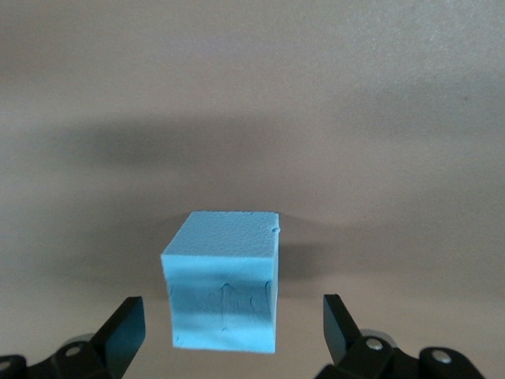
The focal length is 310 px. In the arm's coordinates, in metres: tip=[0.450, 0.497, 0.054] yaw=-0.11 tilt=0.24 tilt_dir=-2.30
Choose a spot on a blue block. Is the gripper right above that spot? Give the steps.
Blue block: at (219, 260)
Where the gripper would land: (234, 301)
Offset right in the picture ≈ -0.004 m
Offset up in the picture ≈ 0.032 m
Picture right, in the arm's axes = (cos(yaw), sin(yaw)) = (cos(-0.11), sin(-0.11)) = (0.994, -0.110)
Picture up, in the arm's axes = (-sin(yaw), cos(yaw)) = (0.110, 0.994)
Move = offset right * picture right + offset up * picture up = -0.004 * (0.994, -0.110) + 0.032 * (0.110, 0.994) = (0.000, 0.032) m
New position = tip + move = (0.450, 0.497) + (0.000, 0.032) = (0.450, 0.529) m
Length of the move = sqrt(0.000^2 + 0.032^2) = 0.032 m
Lined up (within 0.02 m)? 0.032 >= 0.02, so no
